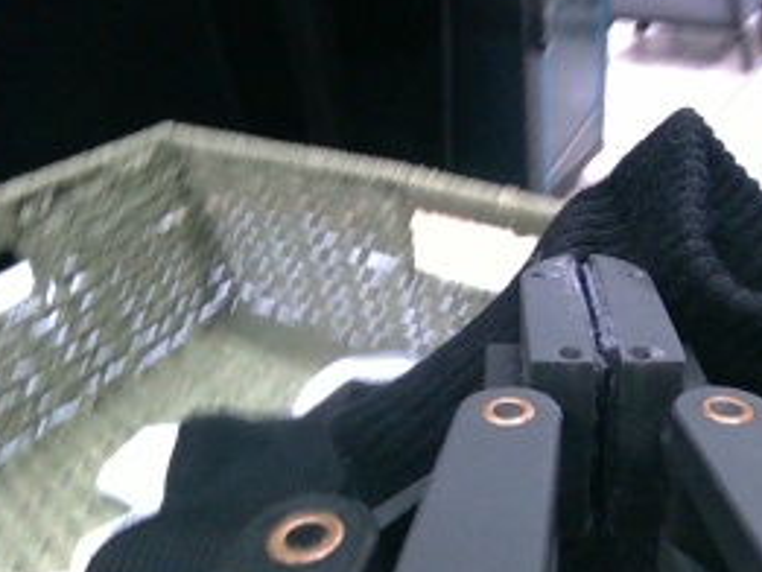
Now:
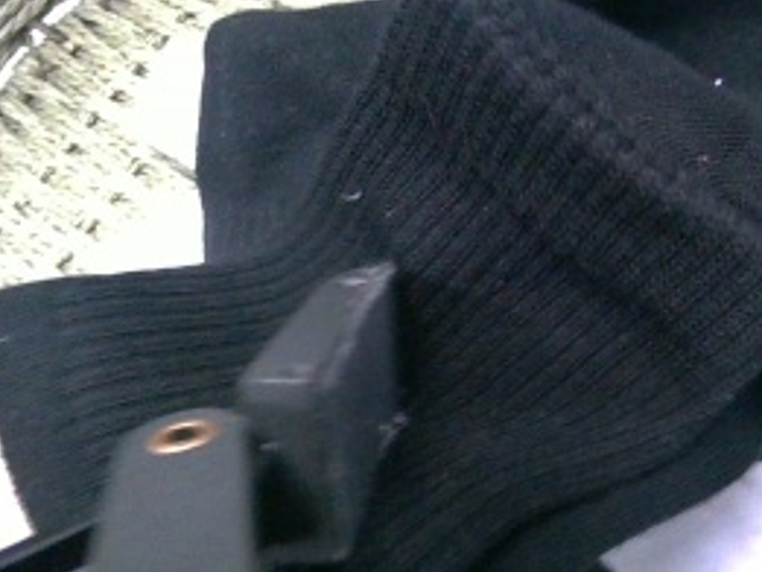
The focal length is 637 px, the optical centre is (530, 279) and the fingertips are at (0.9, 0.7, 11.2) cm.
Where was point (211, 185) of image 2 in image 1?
[174, 484]
